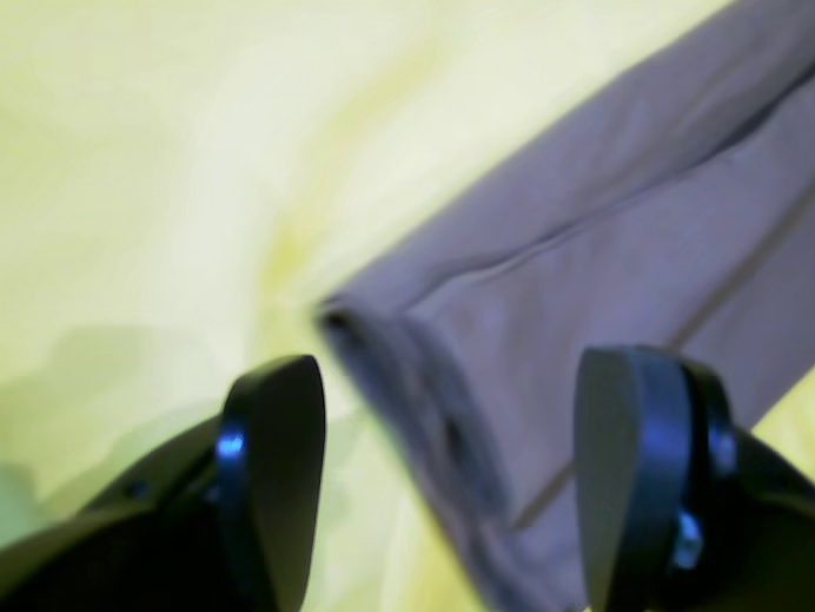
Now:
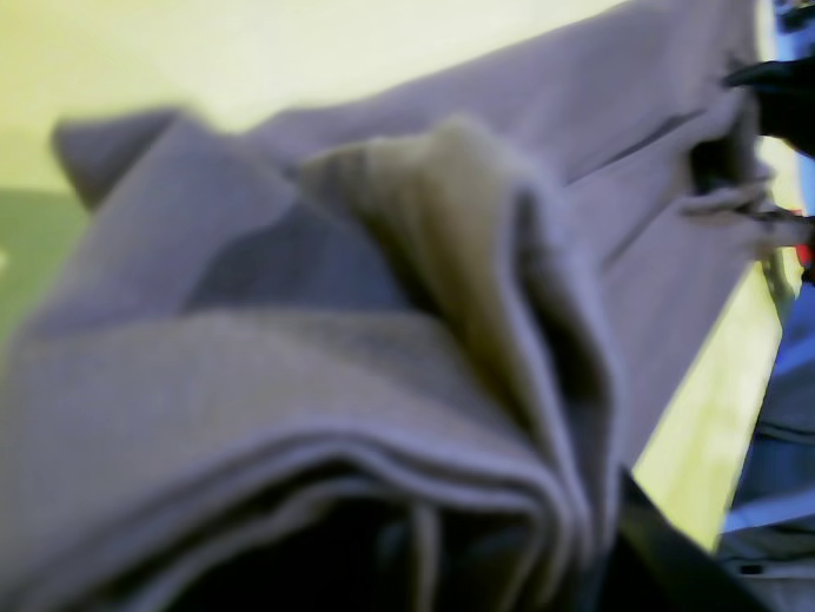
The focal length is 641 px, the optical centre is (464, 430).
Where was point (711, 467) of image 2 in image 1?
out of view
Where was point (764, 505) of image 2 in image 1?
out of view
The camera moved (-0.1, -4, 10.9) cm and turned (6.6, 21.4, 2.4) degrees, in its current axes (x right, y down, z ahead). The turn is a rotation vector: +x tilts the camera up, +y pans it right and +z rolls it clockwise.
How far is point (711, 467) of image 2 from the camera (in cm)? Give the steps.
Same point in image 1: out of view, so can't triangulate
Depth ≈ 36.3 cm
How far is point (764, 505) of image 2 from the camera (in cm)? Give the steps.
Same point in image 1: out of view, so can't triangulate
Depth ≈ 131.8 cm
